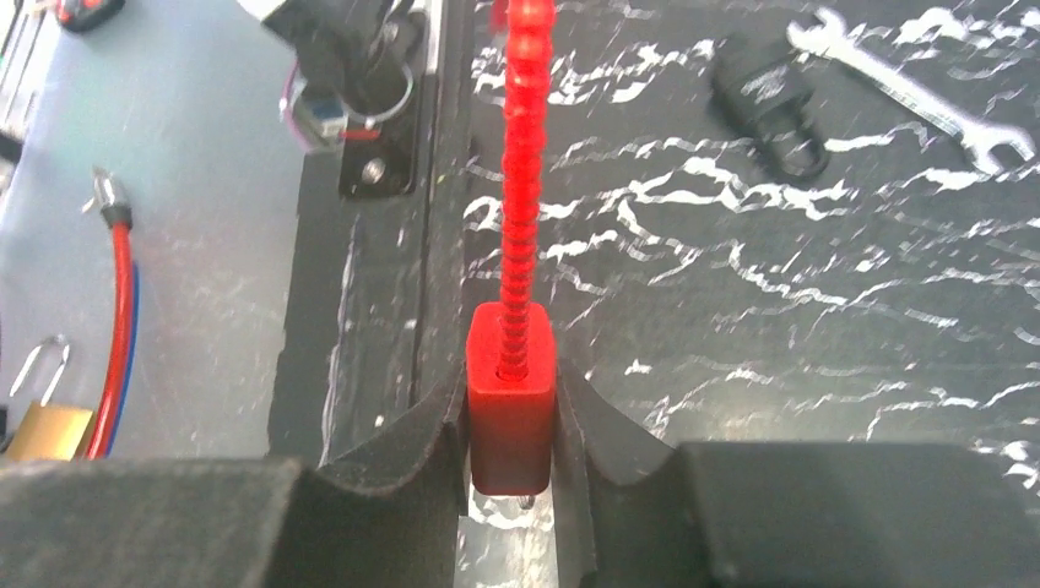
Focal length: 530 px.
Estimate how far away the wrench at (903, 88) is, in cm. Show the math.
True size ~ 15.1 cm
Edge pixels: (809, 28), (995, 146)
Size in pixels = sqrt((995 - 809)**2 + (146 - 28)**2) = 220 px
Depth = focal length * true size / size in pixels = 530 * 15.1 / 220 = 36.4 cm
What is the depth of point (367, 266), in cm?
44.3
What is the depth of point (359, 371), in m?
0.416
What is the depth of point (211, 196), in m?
0.508
